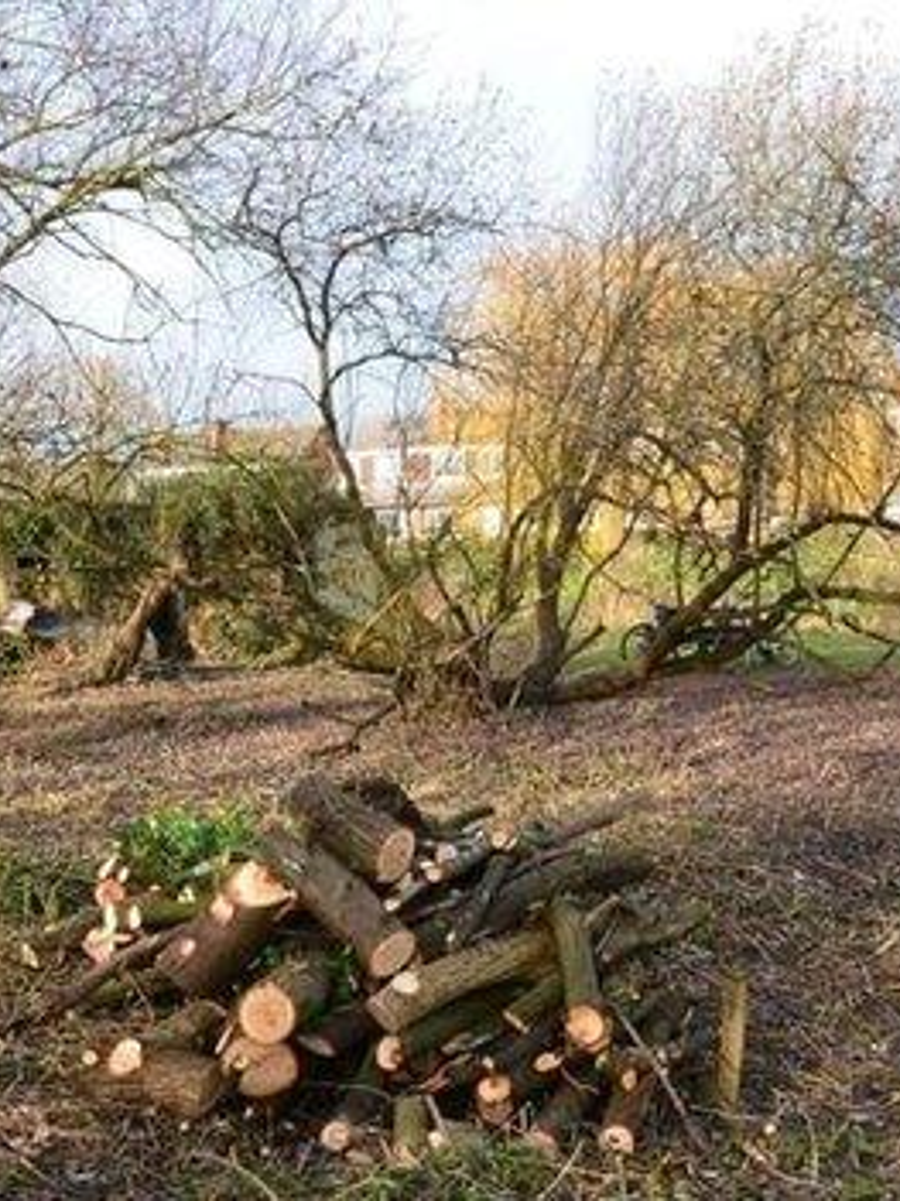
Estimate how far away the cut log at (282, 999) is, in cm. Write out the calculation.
Edges: (243, 1036), (329, 963)
Actual size: about 29.3 cm
Apparent size = sqrt((329 - 243)^2 + (1036 - 963)^2) = 113 px
Focal length: about 1800 px
Distance from the camera = focal length * actual size / apparent size = 1800 * 29.3 / 113 = 466.7 cm
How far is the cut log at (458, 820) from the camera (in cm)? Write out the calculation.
Edges: (431, 830), (495, 809)
Actual size: about 21.8 cm
Apparent size = sqrt((495 - 431)^2 + (830 - 809)^2) = 67 px
Distance from the camera = focal length * actual size / apparent size = 1800 * 21.8 / 67 = 585.7 cm
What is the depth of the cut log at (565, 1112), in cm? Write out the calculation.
Edges: (584, 1082), (537, 1148)
Actual size: about 21.2 cm
Apparent size = sqrt((584 - 537)^2 + (1148 - 1082)^2) = 81 px
Distance from the camera = focal length * actual size / apparent size = 1800 * 21.2 / 81 = 471.1 cm
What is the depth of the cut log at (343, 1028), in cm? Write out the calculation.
Edges: (299, 1049), (367, 1007)
Actual size: about 21.2 cm
Apparent size = sqrt((367 - 299)^2 + (1049 - 1007)^2) = 80 px
Distance from the camera = focal length * actual size / apparent size = 1800 * 21.2 / 80 = 477.0 cm
